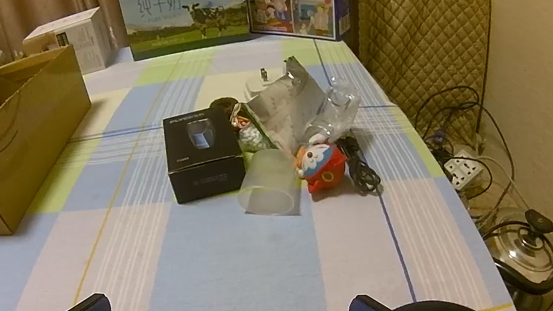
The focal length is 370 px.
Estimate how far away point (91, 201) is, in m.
0.427
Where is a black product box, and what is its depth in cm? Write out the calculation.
Pixel: (204, 153)
Edge pixels: (166, 163), (238, 145)
Size in pixels = √((238 - 166)² + (163 - 145)²) = 74 px
Physical size ≈ 8.0 cm
Depth = focal length · physical size / size in pixels = 370 · 8.0 / 74 = 40.0 cm
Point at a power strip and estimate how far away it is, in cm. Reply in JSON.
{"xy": [463, 170], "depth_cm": 72.2}
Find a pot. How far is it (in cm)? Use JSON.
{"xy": [529, 257], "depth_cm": 43.5}
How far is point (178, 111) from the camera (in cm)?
56.6
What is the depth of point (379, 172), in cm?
39.3
